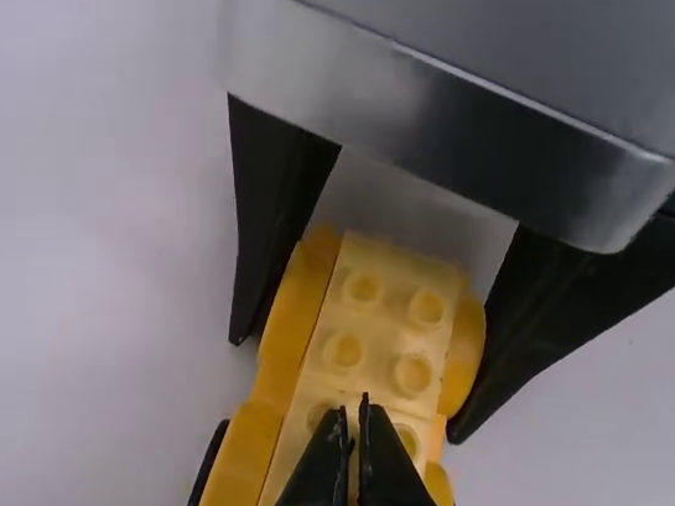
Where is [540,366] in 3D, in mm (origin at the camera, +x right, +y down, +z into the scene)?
(50, 28, 116)

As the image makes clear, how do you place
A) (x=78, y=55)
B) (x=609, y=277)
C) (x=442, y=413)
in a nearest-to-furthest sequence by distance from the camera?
1. (x=609, y=277)
2. (x=442, y=413)
3. (x=78, y=55)

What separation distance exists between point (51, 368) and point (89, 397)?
0.014 meters

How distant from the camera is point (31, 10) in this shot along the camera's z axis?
18.1 centimetres

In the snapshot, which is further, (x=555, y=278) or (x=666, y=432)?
(x=666, y=432)

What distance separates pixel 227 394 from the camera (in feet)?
0.454

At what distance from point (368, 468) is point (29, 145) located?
6.07 inches

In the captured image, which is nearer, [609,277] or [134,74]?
[609,277]

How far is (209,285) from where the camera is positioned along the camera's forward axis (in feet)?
0.494

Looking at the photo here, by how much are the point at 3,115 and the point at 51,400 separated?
98 millimetres

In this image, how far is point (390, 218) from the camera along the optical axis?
0.171m

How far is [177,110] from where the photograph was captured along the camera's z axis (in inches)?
6.87

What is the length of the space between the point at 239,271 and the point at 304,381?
35 mm

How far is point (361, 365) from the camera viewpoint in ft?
0.362

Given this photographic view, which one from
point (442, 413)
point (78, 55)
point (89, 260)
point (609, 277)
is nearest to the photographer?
point (609, 277)

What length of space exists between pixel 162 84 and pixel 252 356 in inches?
4.17

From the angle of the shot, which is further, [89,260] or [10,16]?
[10,16]

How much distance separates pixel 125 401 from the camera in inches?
5.24

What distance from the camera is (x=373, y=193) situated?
0.174 m

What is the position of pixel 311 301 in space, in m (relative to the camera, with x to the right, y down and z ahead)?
(-0.006, 0.012, 0.120)

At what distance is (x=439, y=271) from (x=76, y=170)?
0.397 ft

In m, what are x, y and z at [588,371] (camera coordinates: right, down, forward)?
(0.085, 0.040, 0.161)

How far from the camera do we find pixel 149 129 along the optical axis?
169 millimetres
